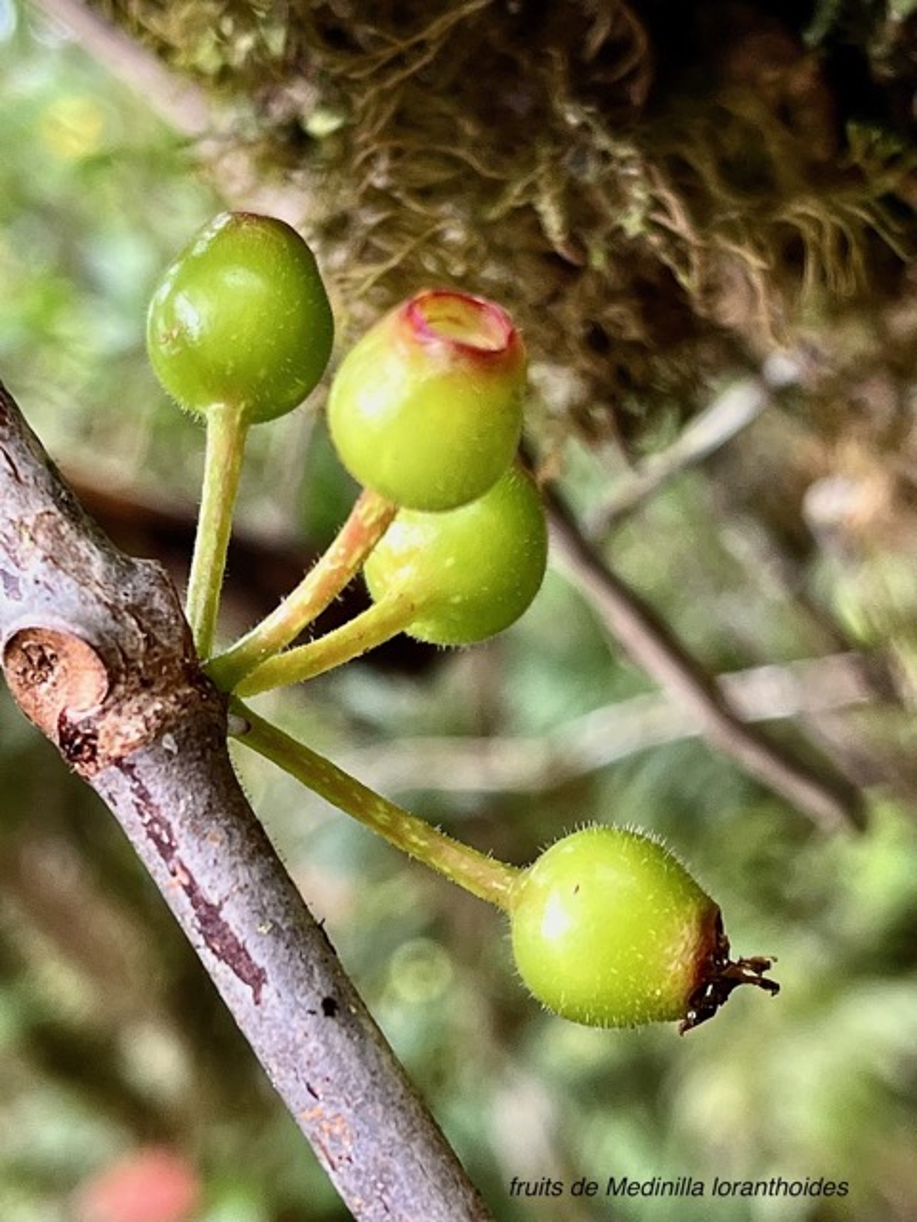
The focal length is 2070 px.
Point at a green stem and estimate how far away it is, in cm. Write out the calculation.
Position in the image: (383, 812)
Edges: (234, 709), (509, 896)
Span in the image = sqrt((509 - 234)**2 + (896 - 709)**2) = 333 px
Physical span ~ 1.3 cm
Distance = focal length * physical span / span in the image = 2070 * 1.3 / 333 = 8.1 cm
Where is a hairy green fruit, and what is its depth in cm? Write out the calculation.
Position in the image: (621, 934)
Edges: (516, 883), (774, 991)
Span in the image = sqrt((774 - 516)**2 + (991 - 883)**2) = 280 px
Physical span ~ 1.1 cm
Distance = focal length * physical span / span in the image = 2070 * 1.1 / 280 = 8.1 cm
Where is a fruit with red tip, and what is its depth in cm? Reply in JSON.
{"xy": [430, 401], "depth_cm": 7.5}
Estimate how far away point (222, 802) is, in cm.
8.0
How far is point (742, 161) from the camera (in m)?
0.119
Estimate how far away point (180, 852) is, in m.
0.080
